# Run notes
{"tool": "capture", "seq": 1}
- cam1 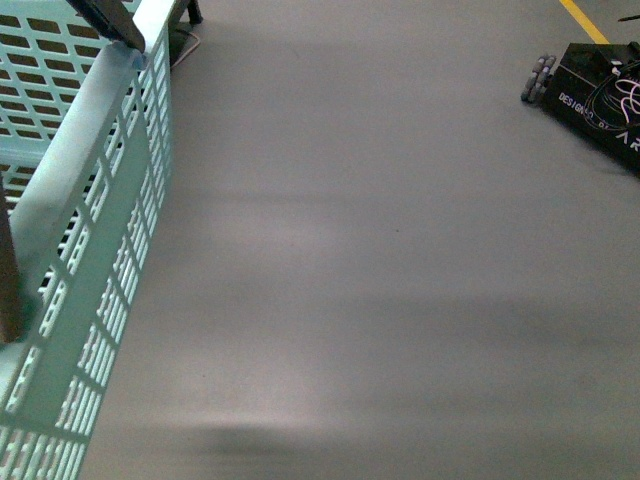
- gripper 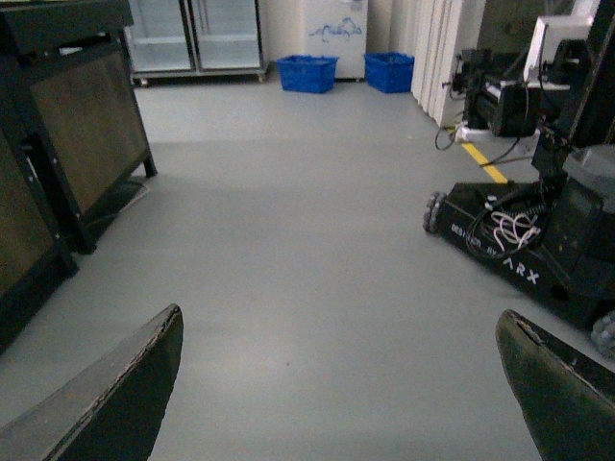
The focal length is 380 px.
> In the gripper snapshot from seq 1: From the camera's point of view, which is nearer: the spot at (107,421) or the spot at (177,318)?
the spot at (107,421)
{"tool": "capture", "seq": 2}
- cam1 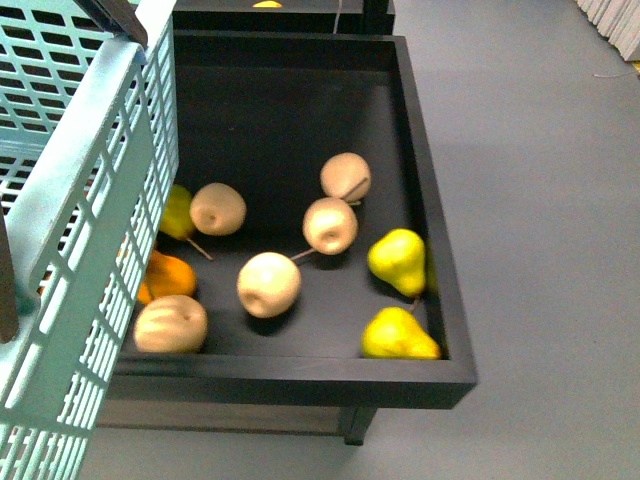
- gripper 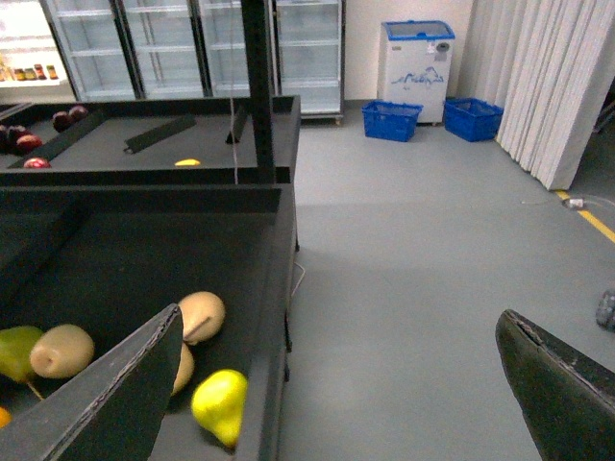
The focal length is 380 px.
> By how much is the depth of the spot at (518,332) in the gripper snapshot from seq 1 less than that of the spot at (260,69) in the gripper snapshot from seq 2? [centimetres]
71.7 centimeters
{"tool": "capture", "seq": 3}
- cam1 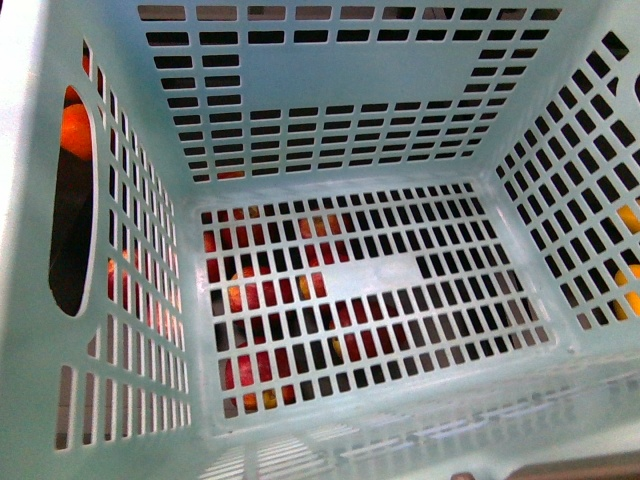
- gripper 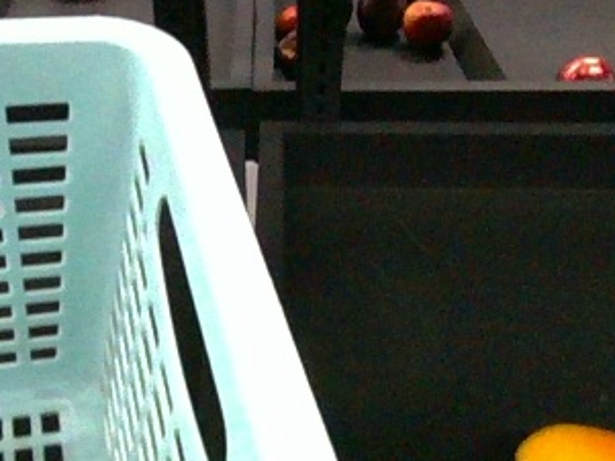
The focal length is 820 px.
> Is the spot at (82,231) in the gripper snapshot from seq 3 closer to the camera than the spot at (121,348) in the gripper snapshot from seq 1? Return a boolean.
false
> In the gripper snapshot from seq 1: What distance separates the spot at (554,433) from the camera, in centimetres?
approx. 7.9 centimeters
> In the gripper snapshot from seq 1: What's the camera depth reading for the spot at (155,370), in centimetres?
approx. 8.3 centimeters
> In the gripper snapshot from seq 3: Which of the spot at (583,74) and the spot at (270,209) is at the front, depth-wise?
the spot at (270,209)
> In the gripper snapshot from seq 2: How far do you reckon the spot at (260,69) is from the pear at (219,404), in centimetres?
approx. 65.7 centimeters
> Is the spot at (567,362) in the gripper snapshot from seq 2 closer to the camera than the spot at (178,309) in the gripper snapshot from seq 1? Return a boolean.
true
